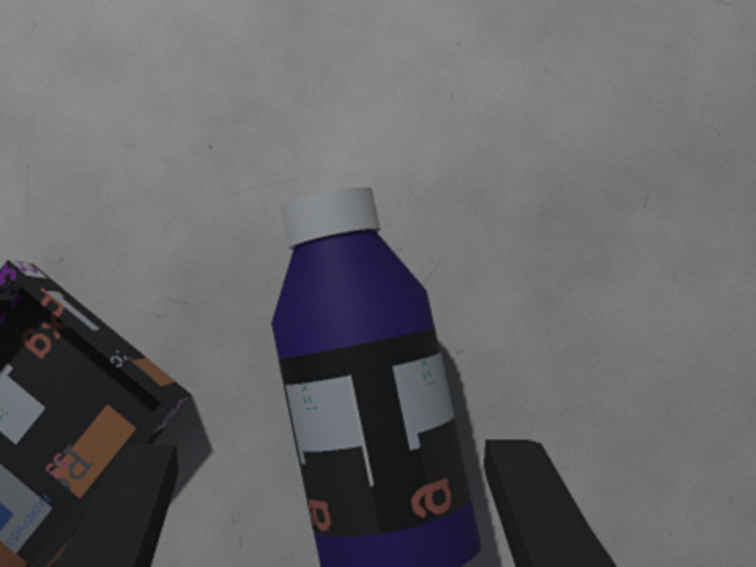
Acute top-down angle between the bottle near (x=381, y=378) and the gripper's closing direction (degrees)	79 degrees
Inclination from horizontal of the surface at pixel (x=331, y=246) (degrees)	29 degrees
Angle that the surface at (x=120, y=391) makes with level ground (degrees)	0 degrees
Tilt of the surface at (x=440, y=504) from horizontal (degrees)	35 degrees
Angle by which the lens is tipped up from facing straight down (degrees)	3 degrees
